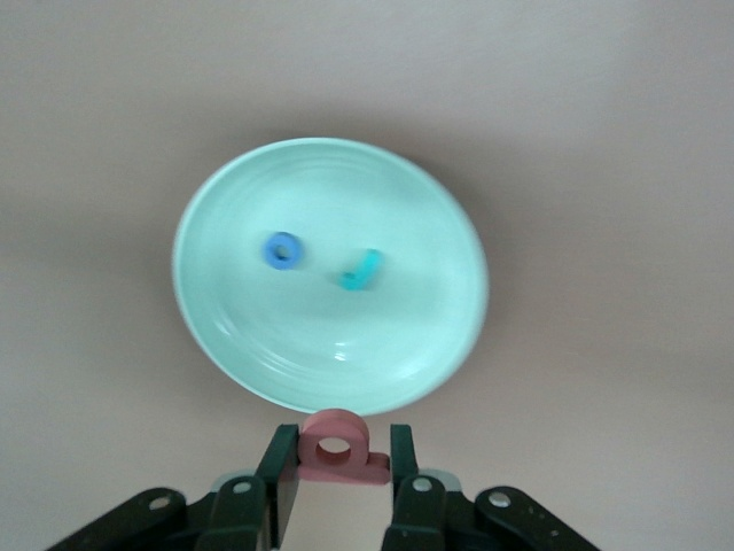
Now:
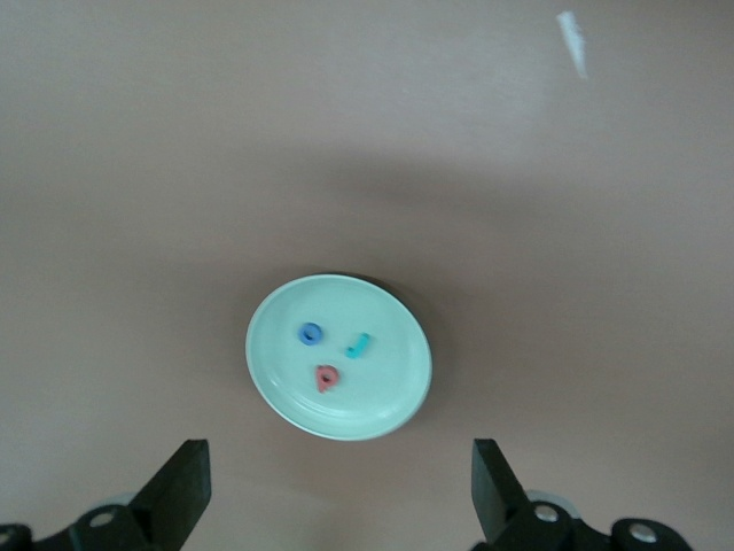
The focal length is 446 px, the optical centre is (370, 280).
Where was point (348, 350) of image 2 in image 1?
[345, 277]
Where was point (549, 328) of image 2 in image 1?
[672, 239]
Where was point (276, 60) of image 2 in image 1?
out of view
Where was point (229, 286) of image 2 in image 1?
[142, 170]
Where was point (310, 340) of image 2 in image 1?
[282, 261]
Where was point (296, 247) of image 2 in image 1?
[255, 95]
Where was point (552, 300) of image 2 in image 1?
[686, 189]
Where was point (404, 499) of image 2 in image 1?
hidden
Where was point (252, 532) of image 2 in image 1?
hidden
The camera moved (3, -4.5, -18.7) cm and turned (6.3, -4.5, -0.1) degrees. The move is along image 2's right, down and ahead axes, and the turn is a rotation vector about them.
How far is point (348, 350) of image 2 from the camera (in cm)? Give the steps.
In image 1: (345, 277)
Lens distortion: small
With the camera's turn undone = (345, 277) rotated by (-6.3, 4.5, 0.1) degrees = (380, 326)
Parallax in x = 380 − 348 = 32 px
Pixels from centre = 380 − 370 = 10 px
Depth = (focal length × move right − pixels from centre × move ahead) ÷ parallax = (446 × 3 − 10 × (-18.7)) ÷ 32 = (1338 − (-187)) ÷ 32 = 1525 ÷ 32 = 47.7 cm
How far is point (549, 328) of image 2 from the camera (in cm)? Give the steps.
In image 1: (672, 239)
Lens distortion: small
With the camera's turn undone = (672, 239) rotated by (-6.3, 4.5, 0.1) degrees = (725, 288)
Parallax in x = 725 − 549 = 176 px
Pixels from centre = 725 − 370 = 355 px
Depth = (focal length × move right − pixels from centre × move ahead) ÷ parallax = (446 × 3 − 355 × (-18.7)) ÷ 176 = (1338 − (-6638.5)) ÷ 176 = 7976.5 ÷ 176 = 45.3 cm
